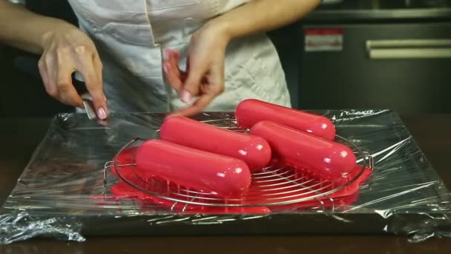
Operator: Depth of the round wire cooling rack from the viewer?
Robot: That's 1.23 m.
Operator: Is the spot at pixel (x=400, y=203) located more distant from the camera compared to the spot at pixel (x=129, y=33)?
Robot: No.
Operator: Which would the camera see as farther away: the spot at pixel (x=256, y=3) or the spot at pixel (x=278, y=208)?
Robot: The spot at pixel (x=256, y=3), I'd say.
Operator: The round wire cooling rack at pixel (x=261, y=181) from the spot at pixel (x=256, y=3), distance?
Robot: It comes to 0.41 m.
